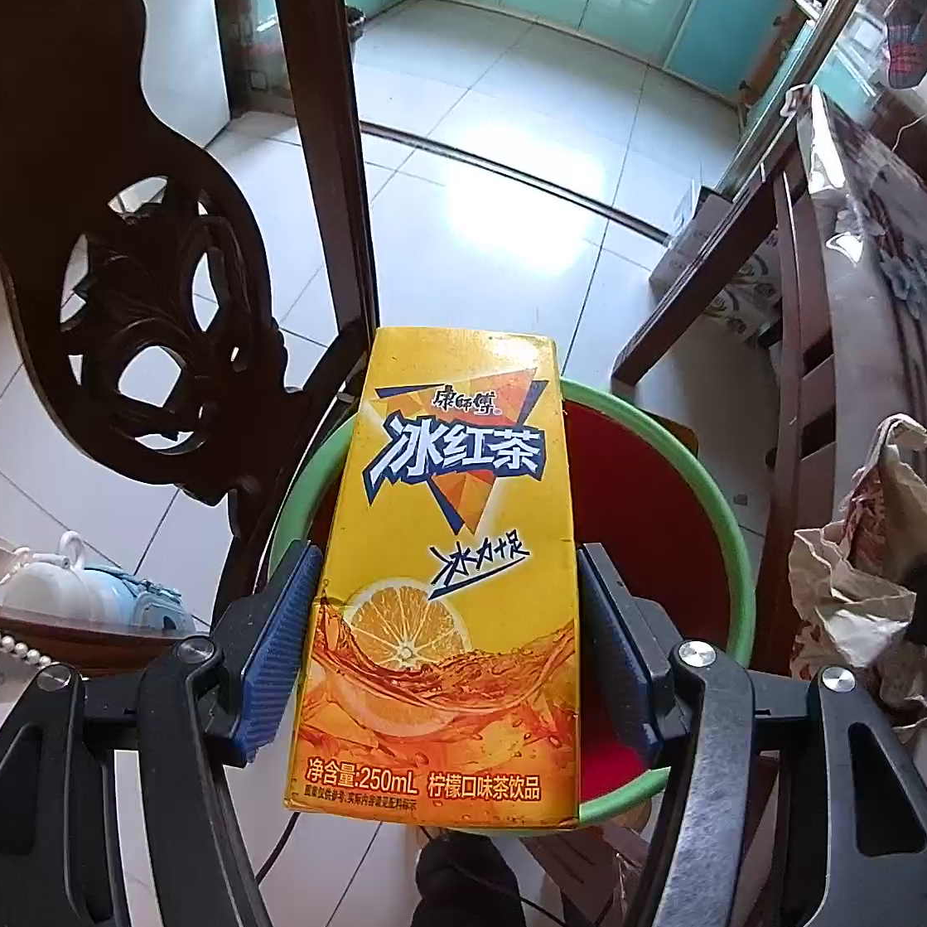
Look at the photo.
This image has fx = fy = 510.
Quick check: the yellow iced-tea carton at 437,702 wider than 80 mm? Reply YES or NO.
NO
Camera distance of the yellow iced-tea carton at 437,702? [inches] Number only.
3.4
